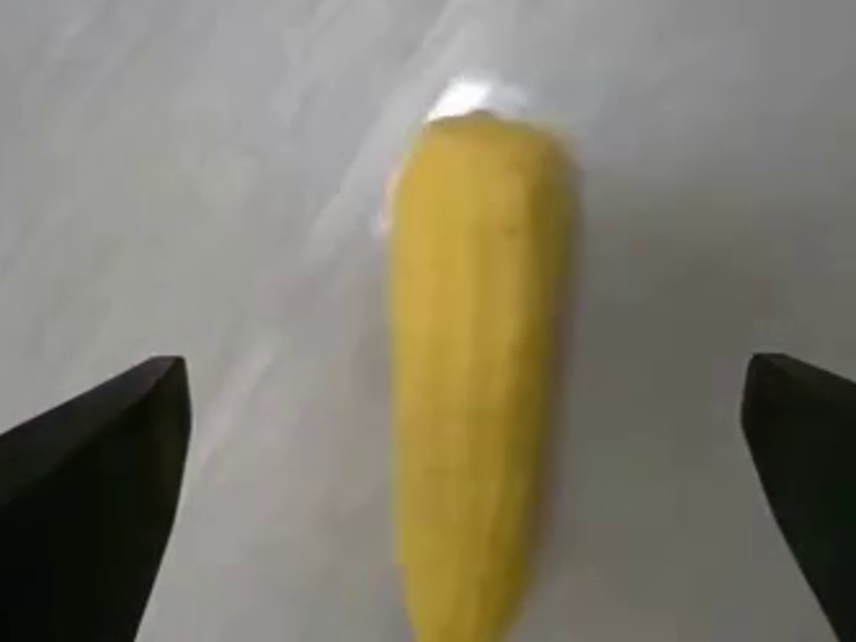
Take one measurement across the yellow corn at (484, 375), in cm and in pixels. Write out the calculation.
True size ≈ 3.6 cm
Edges: (393, 375), (558, 375)
Apparent size = 558 - 393 = 165 px
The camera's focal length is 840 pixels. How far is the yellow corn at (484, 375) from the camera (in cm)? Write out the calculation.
Distance from the camera = focal length * true size / apparent size = 840 * 3.6 / 165 = 18.3 cm
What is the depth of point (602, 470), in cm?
20.4
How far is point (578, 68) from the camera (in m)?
0.20
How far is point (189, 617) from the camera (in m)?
0.23
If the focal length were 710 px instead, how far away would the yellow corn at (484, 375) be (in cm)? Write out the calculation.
Distance from the camera = focal length * true size / apparent size = 710 * 3.6 / 165 = 15.5 cm
